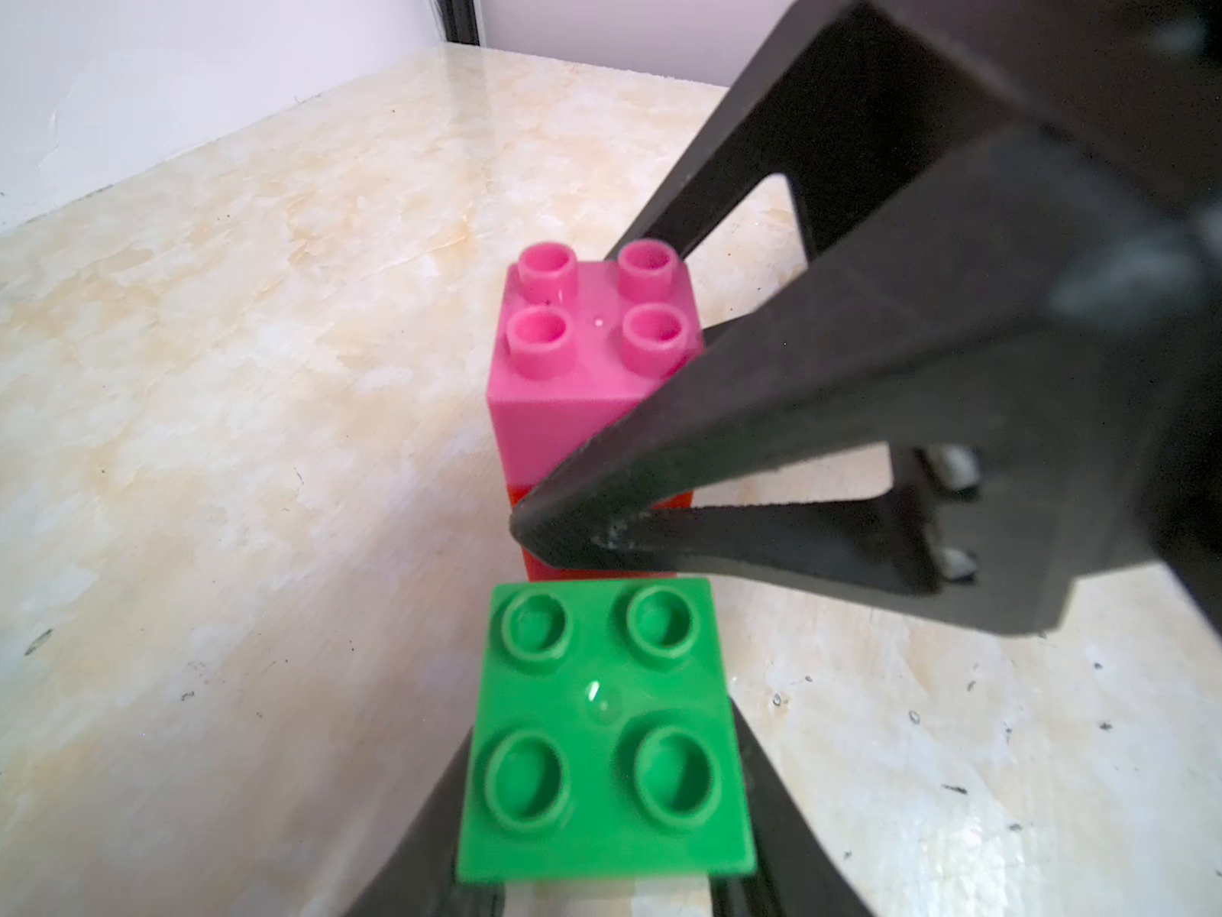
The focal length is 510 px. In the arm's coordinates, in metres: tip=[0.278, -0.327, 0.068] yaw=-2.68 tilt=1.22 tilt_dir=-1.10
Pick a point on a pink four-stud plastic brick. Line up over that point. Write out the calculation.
Pink four-stud plastic brick: pixel (580, 380)
Where the gripper would land: (604, 729)
Error right in the picture ≈ -0.003 m
Error up in the picture ≈ 0.028 m
Picture right, in the arm's axes = (cos(yaw), sin(yaw)) = (cos(-2.68), sin(-2.68)) = (-0.895, -0.445)
Picture up, in the arm's axes = (-sin(yaw), cos(yaw)) = (0.445, -0.895)
Move = error right × picture right + error up × picture up = -0.003 × (-0.895, -0.445) + 0.028 × (0.445, -0.895) = (0.015, -0.024) m
Target = tip + move = (0.278, -0.327) + (0.015, -0.024) = (0.293, -0.351) m
Distance to move = √(0.015² + (-0.024)²) = 0.028 m
Lined up before moving (within 0.02 m)? 0.028 ≥ 0.02, so no
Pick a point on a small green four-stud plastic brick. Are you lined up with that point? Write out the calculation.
Small green four-stud plastic brick: pixel (606, 731)
Where the gripper would land: (604, 729)
Error right in the picture ≈ 0.002 m
Error up in the picture ≈ -0.010 m
Picture right, in the arm's axes = (cos(yaw), sin(yaw)) = (cos(-2.68), sin(-2.68)) = (-0.895, -0.445)
Picture up, in the arm's axes = (-sin(yaw), cos(yaw)) = (0.445, -0.895)
Move = error right × picture right + error up × picture up = 0.002 × (-0.895, -0.445) + (-0.010) × (0.445, -0.895) = (-0.006, 0.008) m
Target = tip + move = (0.278, -0.327) + (-0.006, 0.008) = (0.272, -0.319) m
Distance to move = √((-0.006)² + 0.008²) = 0.010 m
Lined up (within 0.02 m)? 0.010 < 0.02, so yes
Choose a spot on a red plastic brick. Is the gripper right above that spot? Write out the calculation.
Red plastic brick: pixel (518, 490)
Where the gripper would land: (604, 729)
Error right in the picture ≈ -0.013 m
Error up in the picture ≈ 0.025 m
Picture right, in the arm's axes = (cos(yaw), sin(yaw)) = (cos(-2.68), sin(-2.68)) = (-0.895, -0.445)
Picture up, in the arm's axes = (-sin(yaw), cos(yaw)) = (0.445, -0.895)
Move = error right × picture right + error up × picture up = -0.013 × (-0.895, -0.445) + 0.025 × (0.445, -0.895) = (0.023, -0.017) m
Target = tip + move = (0.278, -0.327) + (0.023, -0.017) = (0.301, -0.344) m
Distance to move = √(0.023² + (-0.017)²) = 0.029 m
Lined up (within 0.02 m)? 0.029 ≥ 0.02, so no
